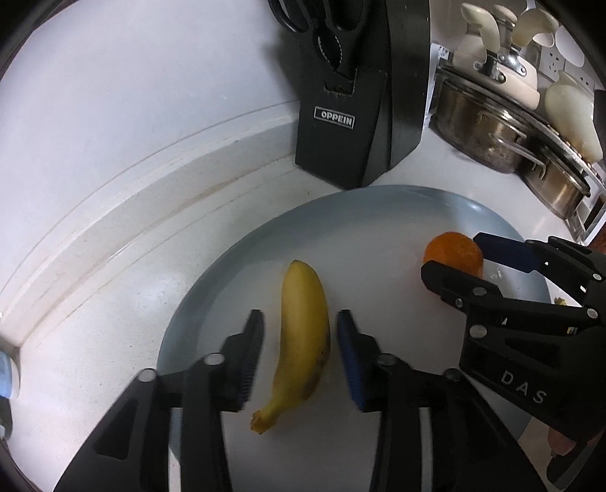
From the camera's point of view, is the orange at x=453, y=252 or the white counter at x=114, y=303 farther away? The white counter.
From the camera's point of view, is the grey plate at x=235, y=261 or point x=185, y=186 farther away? Point x=185, y=186.
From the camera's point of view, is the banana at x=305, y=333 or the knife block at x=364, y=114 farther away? The knife block.
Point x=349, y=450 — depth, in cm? Approximately 9.1 cm.
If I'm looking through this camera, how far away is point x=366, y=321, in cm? Approximately 13.7 cm.
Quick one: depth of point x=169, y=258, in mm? Approximately 176 mm.
